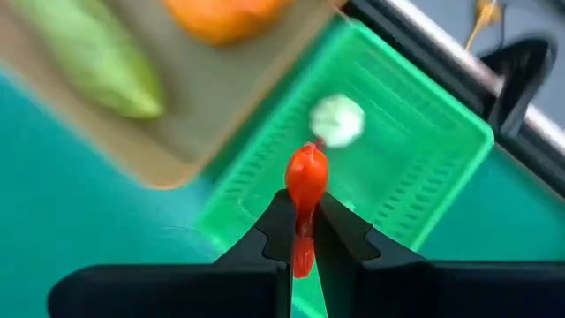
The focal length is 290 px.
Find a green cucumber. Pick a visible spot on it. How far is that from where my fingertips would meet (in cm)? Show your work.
Where the fingertips would meet: pixel (308, 206), depth ≈ 10.9 cm
Green cucumber: pixel (102, 62), depth ≈ 17.0 cm
Forward = object depth − fingertip depth = 17.0 − 10.9 = 6.1 cm
Right of the fingertips ≈ -11.6 cm
Down from the fingertips ≈ -7.5 cm
Total distance = √(forward² + right² + down²) = √(6.1² + (-11.6)² + (-7.5)²) = 15.1 cm
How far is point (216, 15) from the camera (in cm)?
17.2
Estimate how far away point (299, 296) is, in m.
0.163
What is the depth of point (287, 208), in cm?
8.9
